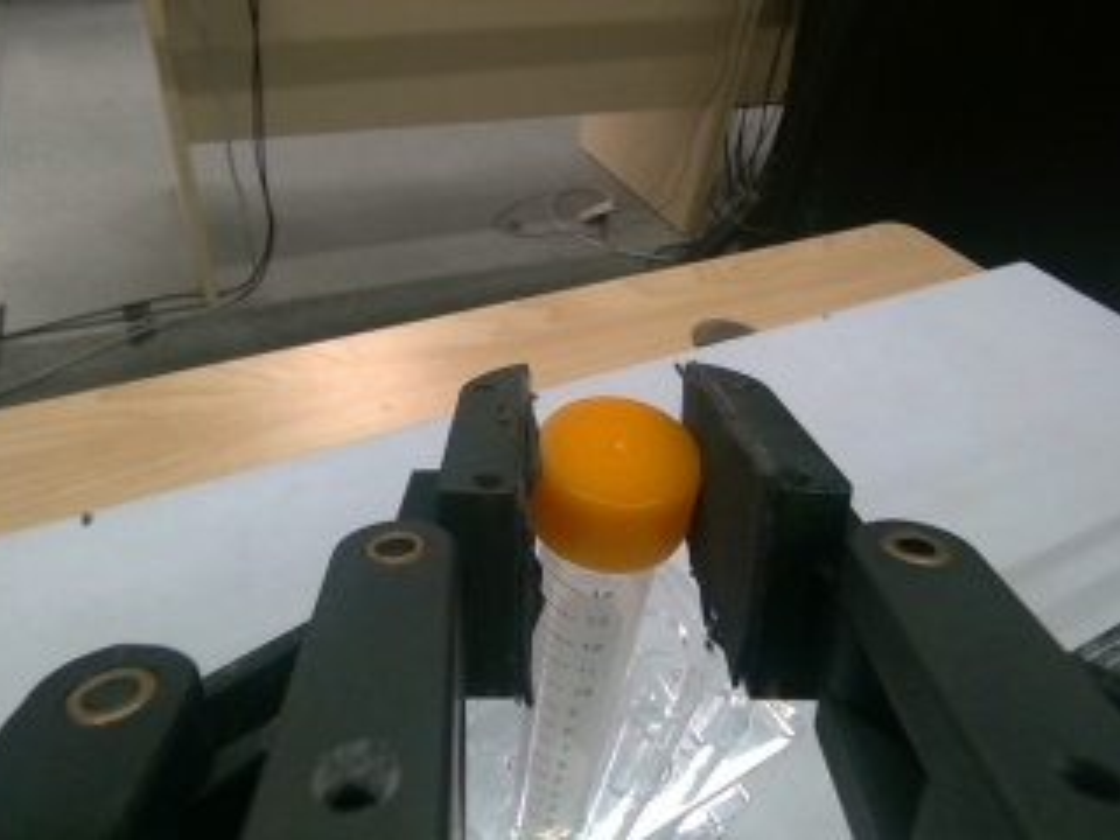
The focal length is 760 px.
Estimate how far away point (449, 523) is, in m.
0.077
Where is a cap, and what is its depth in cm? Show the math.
Location: (617, 481)
Endpoints: (542, 475), (695, 494)
Size in the image = √((695 - 542)² + (494 - 475)²) = 154 px
Physical size ≈ 1.9 cm
Depth = focal length · physical size / size in the image = 760 · 1.9 / 154 = 9.4 cm
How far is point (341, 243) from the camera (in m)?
1.788
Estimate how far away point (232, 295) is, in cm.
157.7
